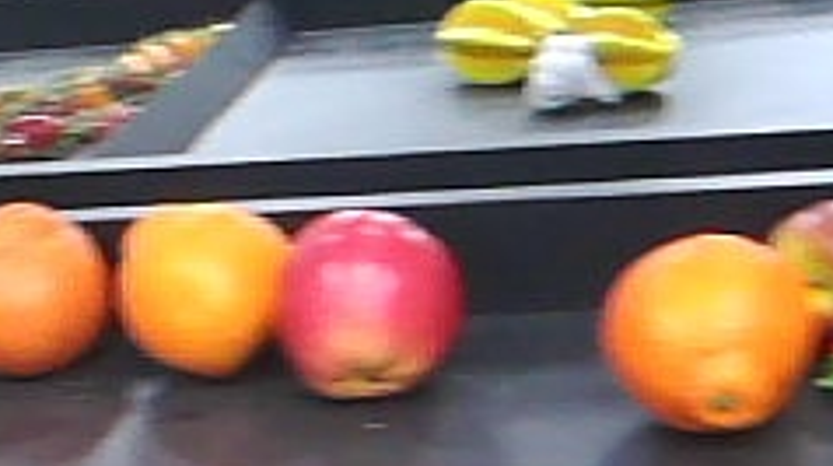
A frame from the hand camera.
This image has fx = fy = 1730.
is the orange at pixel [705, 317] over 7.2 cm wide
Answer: yes
